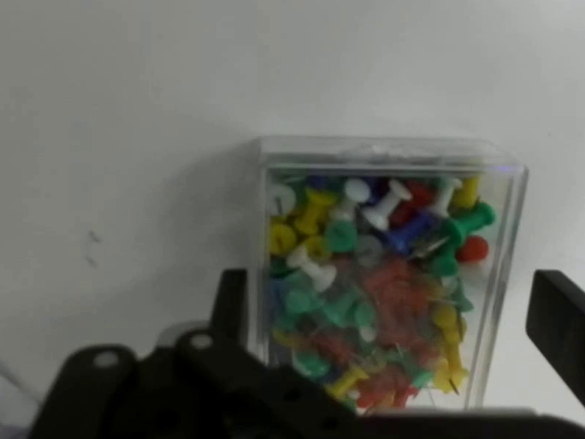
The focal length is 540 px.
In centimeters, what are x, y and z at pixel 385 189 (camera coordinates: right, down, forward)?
(2.7, -0.9, 15.7)

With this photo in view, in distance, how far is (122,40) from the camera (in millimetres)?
144

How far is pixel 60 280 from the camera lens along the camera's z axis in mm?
170

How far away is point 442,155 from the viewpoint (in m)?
0.156

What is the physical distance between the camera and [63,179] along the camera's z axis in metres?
0.158

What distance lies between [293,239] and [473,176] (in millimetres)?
55

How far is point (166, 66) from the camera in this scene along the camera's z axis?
0.147 meters

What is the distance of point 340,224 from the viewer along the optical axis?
15.6cm

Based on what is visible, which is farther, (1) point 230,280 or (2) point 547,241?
(2) point 547,241

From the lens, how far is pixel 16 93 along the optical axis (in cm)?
14.8

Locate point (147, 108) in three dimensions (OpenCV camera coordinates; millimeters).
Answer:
(-41, -31, 151)

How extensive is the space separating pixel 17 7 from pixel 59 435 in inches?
4.30

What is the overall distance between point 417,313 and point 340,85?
0.233 feet

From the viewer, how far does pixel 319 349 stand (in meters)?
0.164

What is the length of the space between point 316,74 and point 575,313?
0.091m

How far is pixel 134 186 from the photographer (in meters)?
0.160

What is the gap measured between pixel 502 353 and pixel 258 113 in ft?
0.393

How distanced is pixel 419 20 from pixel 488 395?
134mm

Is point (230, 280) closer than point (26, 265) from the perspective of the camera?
Yes

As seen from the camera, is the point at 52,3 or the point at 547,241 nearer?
the point at 52,3

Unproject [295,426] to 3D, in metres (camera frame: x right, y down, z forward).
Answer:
(0.000, 0.032, 0.084)
